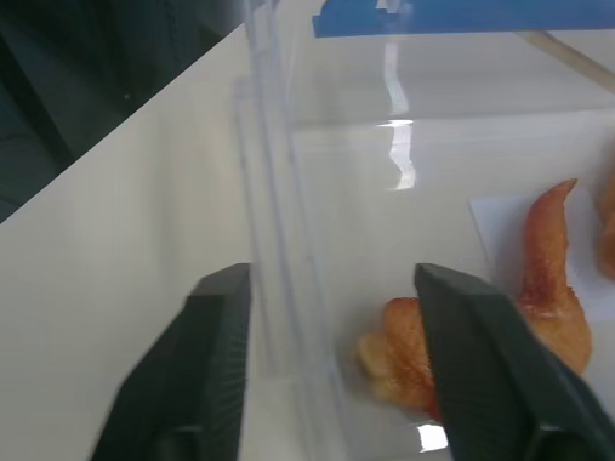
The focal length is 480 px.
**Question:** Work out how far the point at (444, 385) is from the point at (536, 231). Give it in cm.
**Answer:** 10.2 cm

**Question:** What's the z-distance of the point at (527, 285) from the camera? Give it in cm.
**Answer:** 15.8 cm

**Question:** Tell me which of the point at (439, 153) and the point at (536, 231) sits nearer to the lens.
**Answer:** the point at (536, 231)

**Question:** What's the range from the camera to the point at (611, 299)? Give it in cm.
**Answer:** 17.5 cm

